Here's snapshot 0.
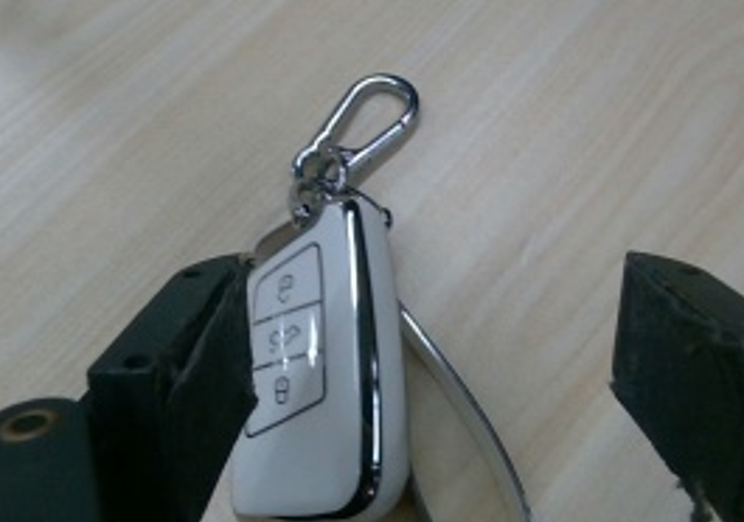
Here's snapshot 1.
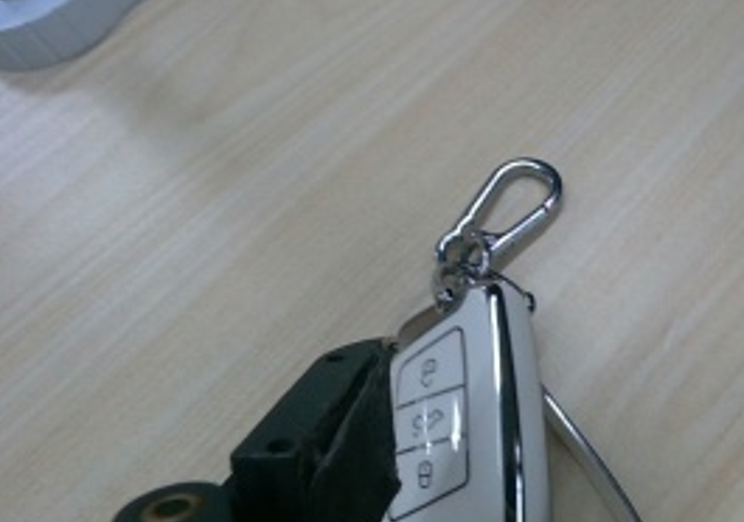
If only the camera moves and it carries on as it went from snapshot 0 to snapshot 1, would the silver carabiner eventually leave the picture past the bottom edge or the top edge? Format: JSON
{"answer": "the bottom edge"}
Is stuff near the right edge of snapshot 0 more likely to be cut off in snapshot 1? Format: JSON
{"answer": "yes"}
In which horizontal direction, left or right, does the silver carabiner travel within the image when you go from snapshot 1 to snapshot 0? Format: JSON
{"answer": "left"}
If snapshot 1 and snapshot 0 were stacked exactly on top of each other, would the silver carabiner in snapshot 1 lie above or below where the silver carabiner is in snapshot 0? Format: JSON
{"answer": "below"}
